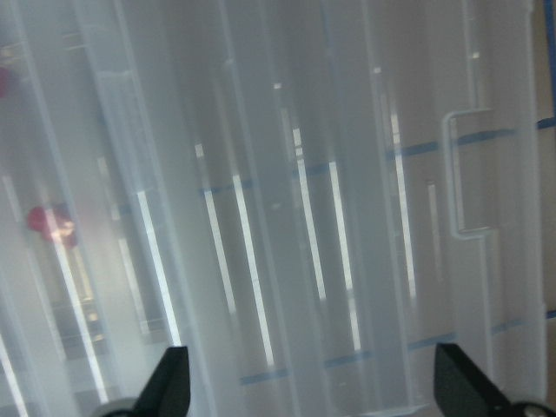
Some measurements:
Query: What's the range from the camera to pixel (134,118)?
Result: I'd estimate 41.7 cm.
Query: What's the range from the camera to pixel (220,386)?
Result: I'd estimate 48.6 cm.
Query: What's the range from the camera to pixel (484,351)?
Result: I'd estimate 50.8 cm.
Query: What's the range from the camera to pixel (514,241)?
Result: I'd estimate 48.2 cm.
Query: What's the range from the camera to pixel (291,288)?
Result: I'd estimate 47.5 cm.
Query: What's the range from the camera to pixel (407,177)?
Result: I'd estimate 45.9 cm.
